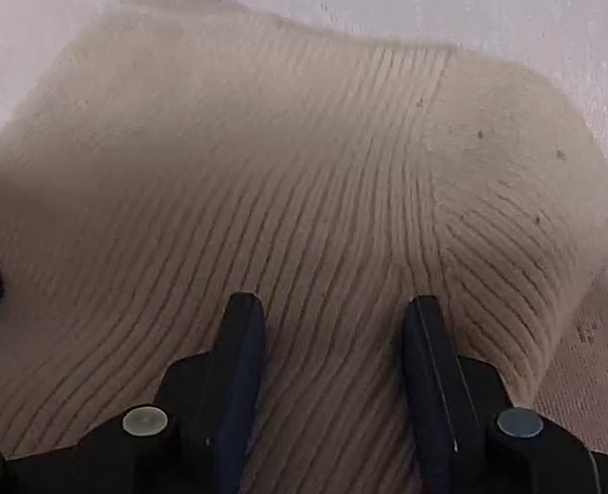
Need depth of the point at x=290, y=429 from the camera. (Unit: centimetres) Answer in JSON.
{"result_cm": 11.4}
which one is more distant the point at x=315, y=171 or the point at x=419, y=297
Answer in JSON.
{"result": "point at x=315, y=171"}
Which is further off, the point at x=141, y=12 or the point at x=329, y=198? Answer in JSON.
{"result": "point at x=141, y=12"}
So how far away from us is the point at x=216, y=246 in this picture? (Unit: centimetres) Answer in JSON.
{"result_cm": 15.0}
